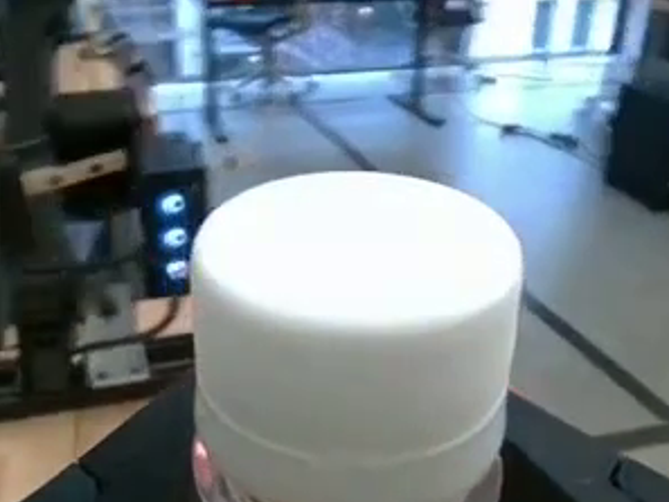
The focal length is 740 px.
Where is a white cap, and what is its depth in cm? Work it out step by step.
Position in the image: (357, 278)
Edges: (197, 348), (512, 348)
Span in pixels = 512 - 197 = 315 px
True span ≈ 2.6 cm
Distance = focal length × true span / span in pixels = 740 × 2.6 / 315 = 6.1 cm
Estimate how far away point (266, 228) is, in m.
0.062
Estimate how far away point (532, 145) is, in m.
4.241
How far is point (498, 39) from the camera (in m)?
5.041
